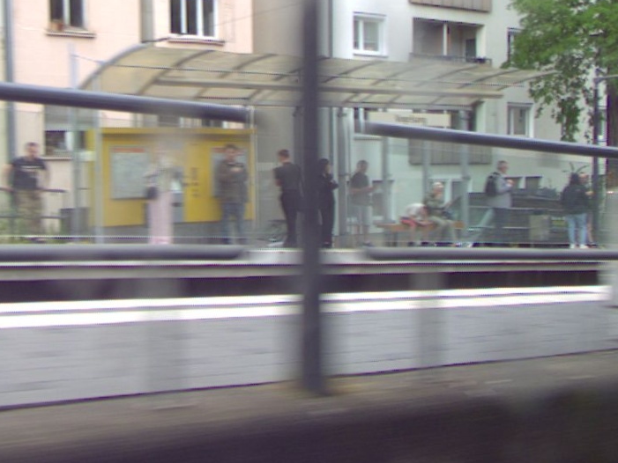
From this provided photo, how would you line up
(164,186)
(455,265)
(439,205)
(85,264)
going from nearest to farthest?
1. (85,264)
2. (164,186)
3. (455,265)
4. (439,205)

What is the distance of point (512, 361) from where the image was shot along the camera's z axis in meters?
3.54

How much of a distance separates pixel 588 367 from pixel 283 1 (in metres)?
1.85

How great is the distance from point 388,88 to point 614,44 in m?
12.6

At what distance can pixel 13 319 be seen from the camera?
11.6 feet

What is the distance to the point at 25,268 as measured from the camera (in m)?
11.7

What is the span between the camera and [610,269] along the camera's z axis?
4.66 meters

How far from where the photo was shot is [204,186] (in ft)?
49.8

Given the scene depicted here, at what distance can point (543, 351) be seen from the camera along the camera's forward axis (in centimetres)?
382

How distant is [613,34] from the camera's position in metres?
28.9

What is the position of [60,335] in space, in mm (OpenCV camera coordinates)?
(-954, 389, 3238)

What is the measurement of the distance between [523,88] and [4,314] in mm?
35089

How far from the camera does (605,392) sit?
3772 mm

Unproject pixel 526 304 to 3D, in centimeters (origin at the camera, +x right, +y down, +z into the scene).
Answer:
(121, 41, 546)

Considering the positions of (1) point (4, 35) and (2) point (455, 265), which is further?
(1) point (4, 35)

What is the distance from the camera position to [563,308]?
5.22 meters

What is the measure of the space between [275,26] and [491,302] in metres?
3.07

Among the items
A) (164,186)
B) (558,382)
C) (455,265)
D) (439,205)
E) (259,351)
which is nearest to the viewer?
(259,351)

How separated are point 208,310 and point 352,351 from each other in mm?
1010

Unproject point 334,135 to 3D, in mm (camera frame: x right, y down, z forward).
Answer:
(72, -314, 3030)

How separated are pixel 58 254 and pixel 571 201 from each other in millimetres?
14303

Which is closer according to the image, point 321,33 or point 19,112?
point 321,33

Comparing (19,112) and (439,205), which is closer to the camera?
(439,205)
